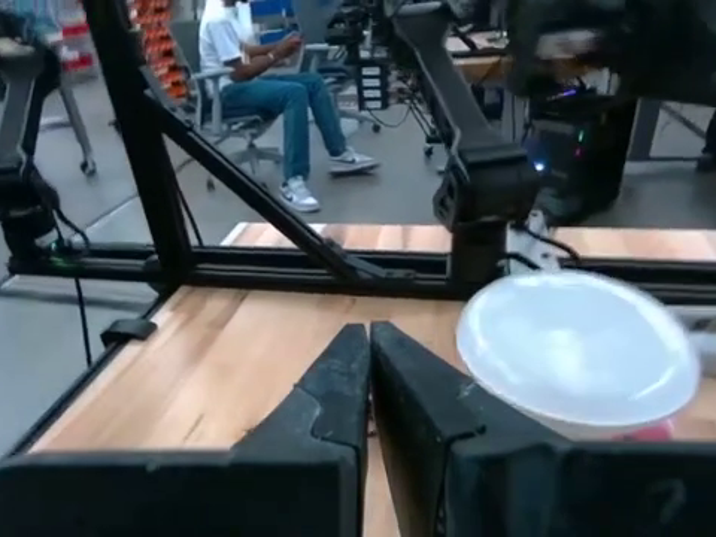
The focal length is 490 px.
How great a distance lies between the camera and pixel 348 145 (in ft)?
9.741

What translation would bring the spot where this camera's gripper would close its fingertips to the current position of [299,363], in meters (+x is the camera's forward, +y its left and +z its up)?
(0.341, 0.059, -0.070)

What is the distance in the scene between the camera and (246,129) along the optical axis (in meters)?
2.724

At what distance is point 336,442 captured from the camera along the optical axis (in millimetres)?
58

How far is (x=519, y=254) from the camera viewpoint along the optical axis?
1.798ft

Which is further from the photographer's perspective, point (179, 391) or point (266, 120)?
point (266, 120)

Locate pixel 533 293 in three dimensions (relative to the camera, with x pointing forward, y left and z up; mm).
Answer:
(250, -88, -12)

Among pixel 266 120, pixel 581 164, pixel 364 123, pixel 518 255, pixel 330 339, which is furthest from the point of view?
pixel 364 123

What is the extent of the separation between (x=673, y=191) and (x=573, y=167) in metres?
0.664

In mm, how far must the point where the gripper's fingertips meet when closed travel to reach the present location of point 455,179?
379

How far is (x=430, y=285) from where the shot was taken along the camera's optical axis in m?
0.523

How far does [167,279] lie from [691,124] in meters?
3.066

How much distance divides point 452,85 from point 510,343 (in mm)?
362

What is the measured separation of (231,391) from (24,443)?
0.175 m

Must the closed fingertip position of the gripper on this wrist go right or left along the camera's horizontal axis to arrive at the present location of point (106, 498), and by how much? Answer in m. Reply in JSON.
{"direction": "left", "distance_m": 0.021}

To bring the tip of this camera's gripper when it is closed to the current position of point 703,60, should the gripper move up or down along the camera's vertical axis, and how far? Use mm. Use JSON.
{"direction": "up", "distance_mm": 117}

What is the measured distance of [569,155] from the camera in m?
1.994

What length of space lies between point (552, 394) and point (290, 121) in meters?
2.586

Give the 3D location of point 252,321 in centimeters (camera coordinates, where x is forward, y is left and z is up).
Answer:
(51.0, 11.2, -5.6)

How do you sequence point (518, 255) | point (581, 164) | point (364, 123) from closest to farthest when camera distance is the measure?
point (518, 255) → point (581, 164) → point (364, 123)

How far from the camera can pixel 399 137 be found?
343.3 cm

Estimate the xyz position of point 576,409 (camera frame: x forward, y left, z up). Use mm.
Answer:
(194, -85, -55)

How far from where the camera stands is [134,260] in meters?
0.630

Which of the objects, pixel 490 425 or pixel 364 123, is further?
pixel 364 123

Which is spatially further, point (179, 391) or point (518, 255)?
point (518, 255)

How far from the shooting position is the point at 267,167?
2.953 m

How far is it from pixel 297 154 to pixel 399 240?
2.110 meters
